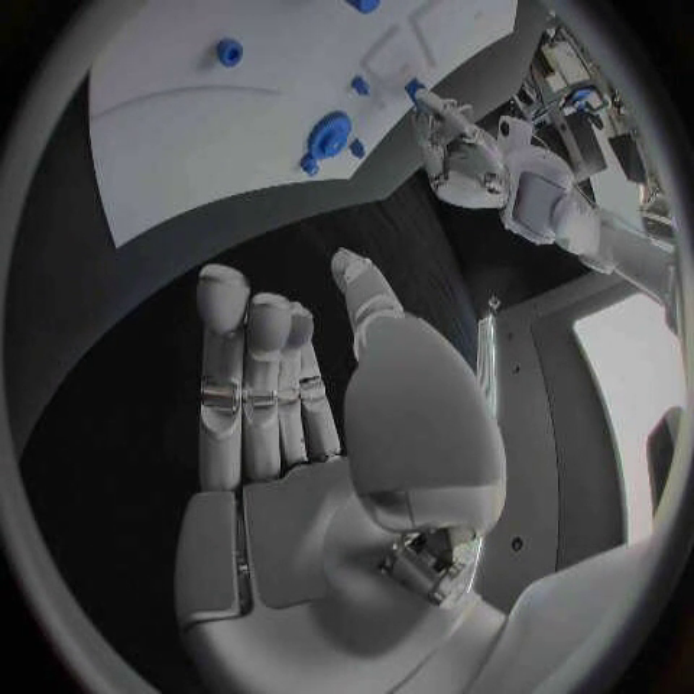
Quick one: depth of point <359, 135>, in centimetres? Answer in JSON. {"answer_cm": 23.3}
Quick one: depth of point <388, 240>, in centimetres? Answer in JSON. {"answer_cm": 124.3}
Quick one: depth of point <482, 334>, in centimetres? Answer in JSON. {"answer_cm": 230.5}
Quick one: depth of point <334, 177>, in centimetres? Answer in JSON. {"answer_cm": 31.0}
